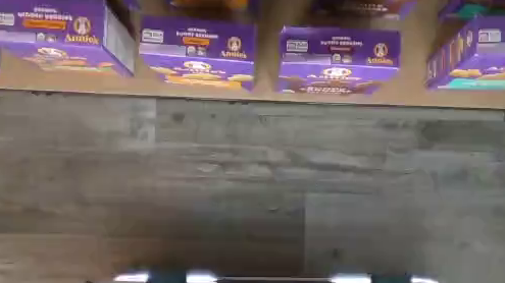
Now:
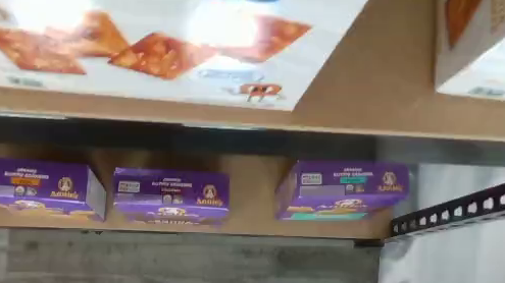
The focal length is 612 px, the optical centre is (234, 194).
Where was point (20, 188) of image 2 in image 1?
[192, 48]
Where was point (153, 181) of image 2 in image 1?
[321, 40]
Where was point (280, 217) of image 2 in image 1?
[433, 85]
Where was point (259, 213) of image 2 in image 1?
[410, 82]
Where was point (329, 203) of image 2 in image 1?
[501, 64]
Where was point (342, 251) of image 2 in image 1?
[491, 125]
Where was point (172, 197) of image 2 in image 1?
[342, 57]
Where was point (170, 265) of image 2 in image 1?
[312, 137]
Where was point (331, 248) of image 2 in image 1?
[479, 121]
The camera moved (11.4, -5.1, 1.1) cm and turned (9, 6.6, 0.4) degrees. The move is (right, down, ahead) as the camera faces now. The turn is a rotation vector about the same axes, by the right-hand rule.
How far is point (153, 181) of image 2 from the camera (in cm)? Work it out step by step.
In image 1: (321, 40)
Lens distortion: small
Without the rotation = (321, 40) rotated by (-9, -6.6, -0.4) degrees = (248, 140)
Disparity in x = 248 − 153 = 95 px
Pixels from centre = 248 − 234 = 14 px
Depth = (focal length × move right − pixels from centre × move ahead) ÷ disparity = (612 × 11.4 − 14 × 1.1) ÷ 95 = (6976.8 − 15.4) ÷ 95 = 6961.4 ÷ 95 = 73.3 cm
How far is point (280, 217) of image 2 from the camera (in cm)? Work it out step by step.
In image 1: (433, 85)
Lens distortion: small
Without the rotation = (433, 85) rotated by (-9, -6.6, -0.4) degrees = (355, 183)
Disparity in x = 355 − 280 = 75 px
Pixels from centre = 355 − 234 = 121 px
Depth = (focal length × move right − pixels from centre × move ahead) ÷ disparity = (612 × 11.4 − 121 × 1.1) ÷ 75 = (6976.8 − 133.1) ÷ 75 = 6843.7 ÷ 75 = 91.2 cm
